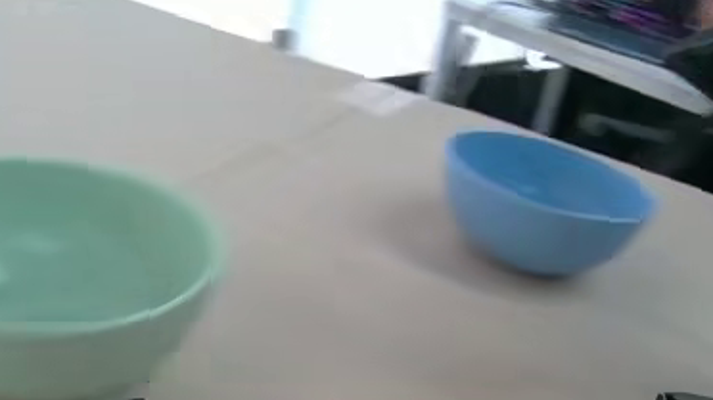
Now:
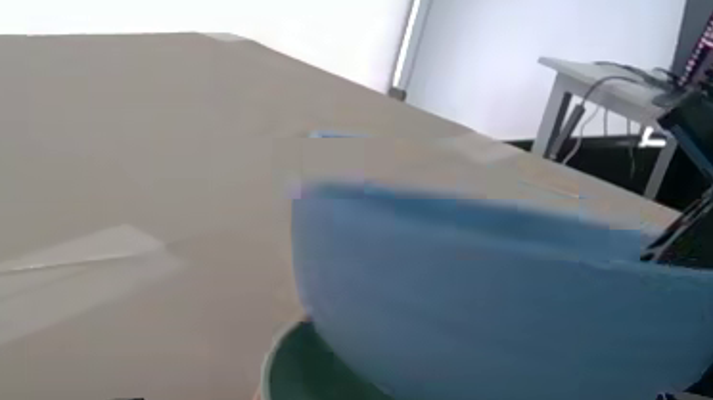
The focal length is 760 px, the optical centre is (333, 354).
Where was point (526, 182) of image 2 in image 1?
[426, 133]
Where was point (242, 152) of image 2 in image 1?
[119, 131]
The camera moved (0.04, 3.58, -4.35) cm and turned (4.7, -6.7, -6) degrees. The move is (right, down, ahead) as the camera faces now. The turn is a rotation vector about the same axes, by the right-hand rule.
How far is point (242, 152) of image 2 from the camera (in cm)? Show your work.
Same point in image 1: (119, 131)
Lens distortion: small
With the camera's turn undone = (119, 131) rotated by (-4.7, 6.7, 6) degrees = (236, 186)
Parallax in y = 186 - 152 = 34 px
Pixels from centre = 186 - 354 = -168 px
Depth = (focal length * move down - pixels from centre * move ahead) / parallax = (760 * 3.58 - (-168) * (-4.35)) / 34 = (2720.8 - 730.8) / 34 = 1990 / 34 = 58.5 cm
